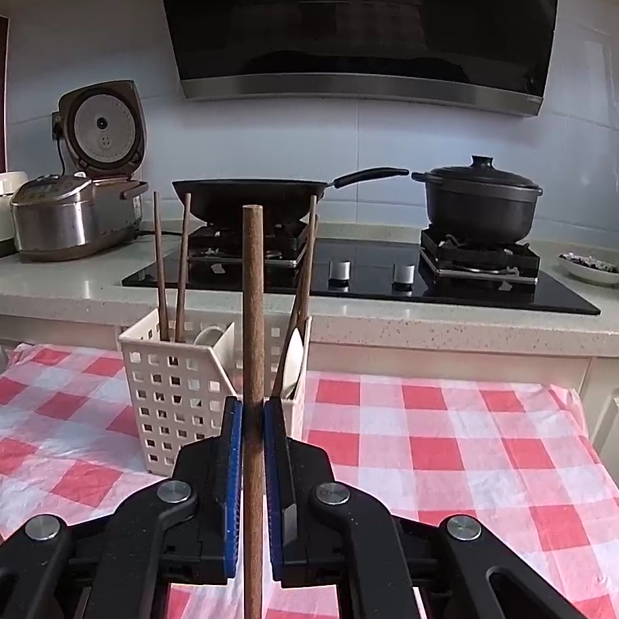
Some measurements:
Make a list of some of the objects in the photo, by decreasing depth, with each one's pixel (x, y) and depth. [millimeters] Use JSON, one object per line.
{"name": "silver rice cooker", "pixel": [92, 208], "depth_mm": 861}
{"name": "black frying pan", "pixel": [219, 203], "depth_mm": 736}
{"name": "black gas stove", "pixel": [444, 270], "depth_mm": 689}
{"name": "black cooking pot", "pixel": [479, 202], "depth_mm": 629}
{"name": "white spoon", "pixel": [293, 361], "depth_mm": 336}
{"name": "white plastic utensil basket", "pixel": [179, 392], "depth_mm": 334}

